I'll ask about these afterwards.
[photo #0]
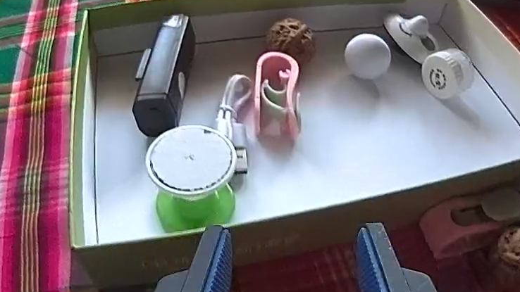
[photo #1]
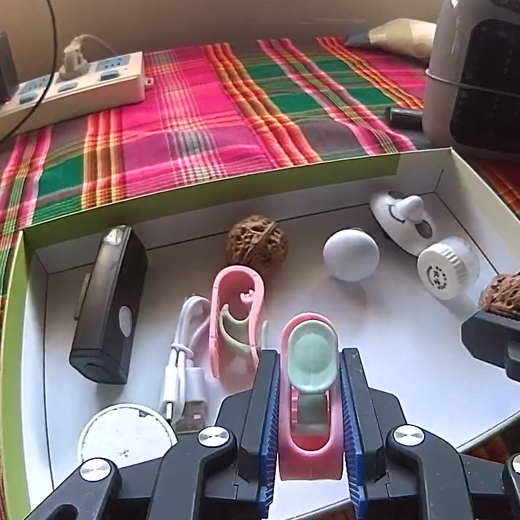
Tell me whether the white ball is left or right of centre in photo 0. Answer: Right
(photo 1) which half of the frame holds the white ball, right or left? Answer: Right
